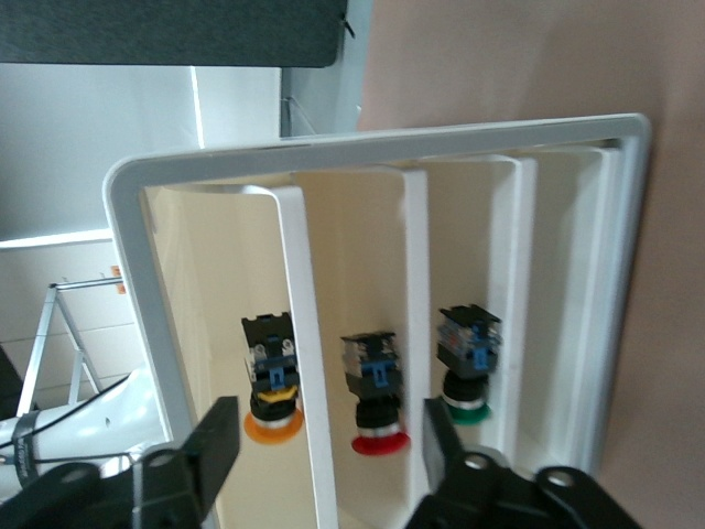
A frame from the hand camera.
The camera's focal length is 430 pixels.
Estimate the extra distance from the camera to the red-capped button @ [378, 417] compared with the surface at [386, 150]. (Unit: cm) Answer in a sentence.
The gap is 8.6 cm.
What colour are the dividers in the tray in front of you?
The dividers are white.
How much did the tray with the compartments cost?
I can't tell what the tray cost from the photo.
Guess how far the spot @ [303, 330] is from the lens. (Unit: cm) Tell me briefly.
About 20.5 cm.
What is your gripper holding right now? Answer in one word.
Nothing
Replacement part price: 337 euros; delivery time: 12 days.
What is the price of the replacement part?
The replacement part costs 337 euros.
